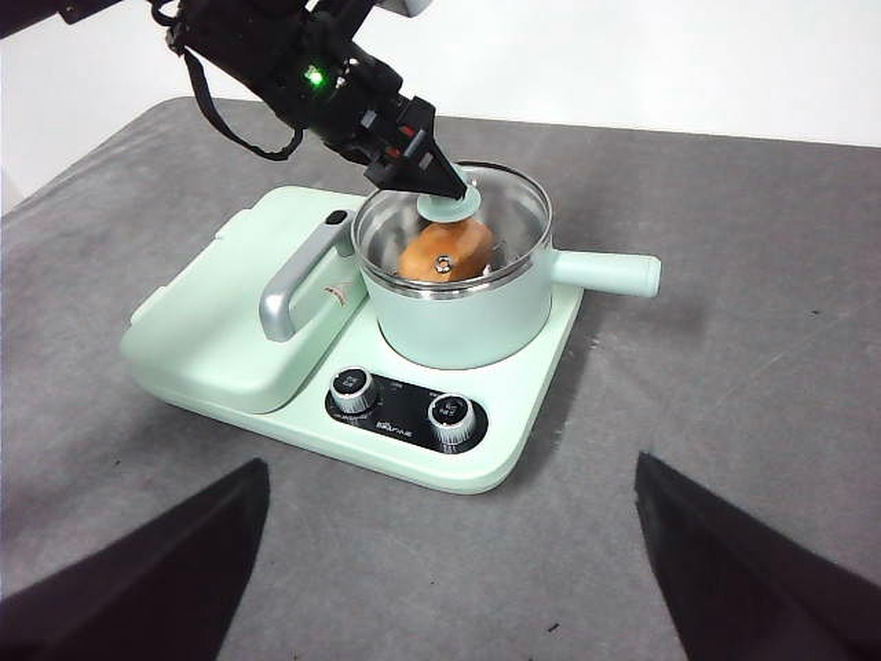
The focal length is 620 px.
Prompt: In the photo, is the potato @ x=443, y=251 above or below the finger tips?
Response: above

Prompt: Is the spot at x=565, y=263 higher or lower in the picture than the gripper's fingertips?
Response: higher

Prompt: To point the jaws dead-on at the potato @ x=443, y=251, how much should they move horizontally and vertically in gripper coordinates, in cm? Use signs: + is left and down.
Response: [0.6, 4.4]

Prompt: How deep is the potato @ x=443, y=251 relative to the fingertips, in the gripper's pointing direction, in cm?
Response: 35.7

